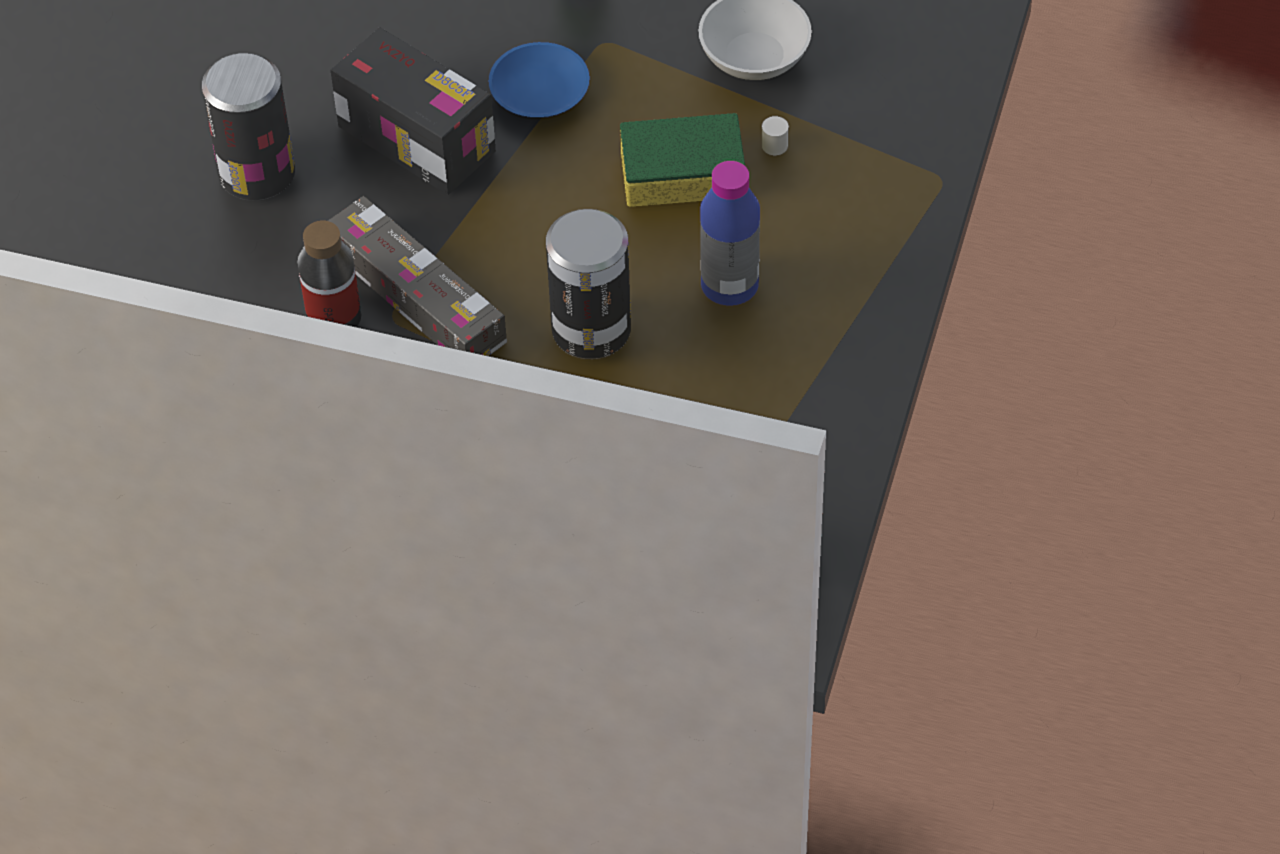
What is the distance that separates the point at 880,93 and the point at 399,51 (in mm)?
424

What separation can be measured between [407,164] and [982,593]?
99.3 centimetres

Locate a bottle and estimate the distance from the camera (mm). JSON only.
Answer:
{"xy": [730, 236], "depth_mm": 2608}

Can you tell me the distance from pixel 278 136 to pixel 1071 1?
155.6 cm

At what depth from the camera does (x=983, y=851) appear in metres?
3.286

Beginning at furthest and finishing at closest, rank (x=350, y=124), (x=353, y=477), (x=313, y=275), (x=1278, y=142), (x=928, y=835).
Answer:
(x=1278, y=142) → (x=928, y=835) → (x=350, y=124) → (x=313, y=275) → (x=353, y=477)

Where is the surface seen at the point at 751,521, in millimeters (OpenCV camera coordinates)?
(73, 62, 2094)

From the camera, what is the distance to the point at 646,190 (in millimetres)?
2729

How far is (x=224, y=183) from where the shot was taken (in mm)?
2754

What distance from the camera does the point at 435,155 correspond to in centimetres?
272.5

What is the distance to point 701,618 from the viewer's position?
2206 millimetres

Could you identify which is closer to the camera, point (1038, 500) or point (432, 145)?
point (432, 145)

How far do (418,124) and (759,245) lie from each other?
0.309m

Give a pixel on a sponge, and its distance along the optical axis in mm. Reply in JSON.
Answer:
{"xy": [676, 156], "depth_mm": 2730}

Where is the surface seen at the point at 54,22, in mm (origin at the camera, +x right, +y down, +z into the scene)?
(-527, -364, 2888)

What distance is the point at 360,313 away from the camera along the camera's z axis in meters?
2.677

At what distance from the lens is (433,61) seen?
274.9cm

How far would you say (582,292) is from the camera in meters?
2.574

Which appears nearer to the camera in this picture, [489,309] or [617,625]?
[617,625]
